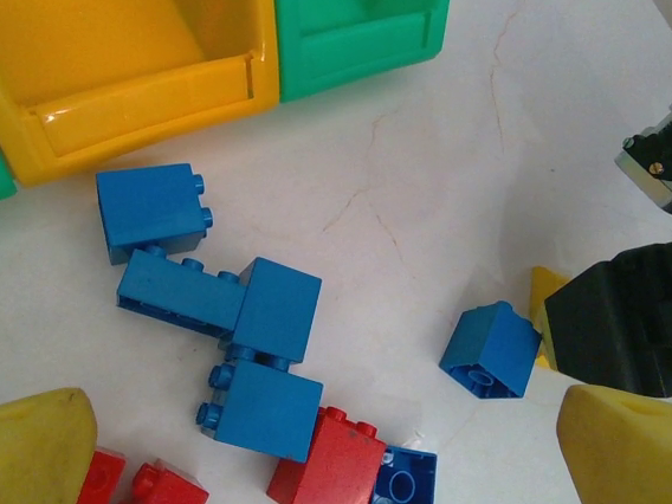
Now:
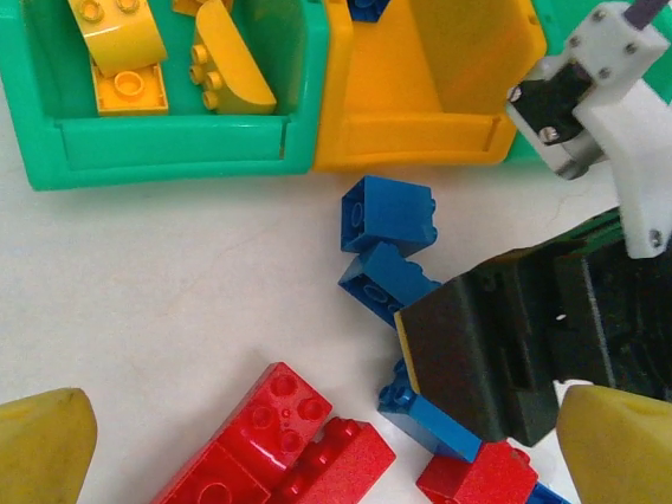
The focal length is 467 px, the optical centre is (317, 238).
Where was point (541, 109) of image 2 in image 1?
moved
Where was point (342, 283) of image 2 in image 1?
[119, 304]
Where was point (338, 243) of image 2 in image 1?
[106, 257]
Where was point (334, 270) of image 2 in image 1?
[105, 292]
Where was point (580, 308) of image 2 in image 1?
moved
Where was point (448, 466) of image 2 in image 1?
[289, 470]
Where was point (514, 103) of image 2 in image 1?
moved
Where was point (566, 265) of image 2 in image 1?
moved
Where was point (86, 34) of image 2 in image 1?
out of view
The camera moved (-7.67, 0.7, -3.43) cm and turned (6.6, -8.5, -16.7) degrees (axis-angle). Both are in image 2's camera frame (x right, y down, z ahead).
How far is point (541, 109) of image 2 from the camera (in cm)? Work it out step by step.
Match in image 1: it moved, so can't triangulate
Depth by eye ≈ 16.0 cm
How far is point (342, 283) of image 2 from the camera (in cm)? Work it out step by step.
Match in image 1: (119, 304)
Lens distortion: small
With the camera's turn undone = (119, 304) rotated by (-6.6, 8.5, 16.7) degrees = (176, 306)
Parallax in x = 176 - 342 = -166 px
Pixels from centre = 176 - 317 = -141 px
Depth = (focal length * move right - pixels from centre * move ahead) / parallax = (467 * (-7.67) - (-141) * (-3.43)) / (-166) = (-3581.89 - 483.63) / (-166) = -4065.52 / (-166) = 24.5 cm
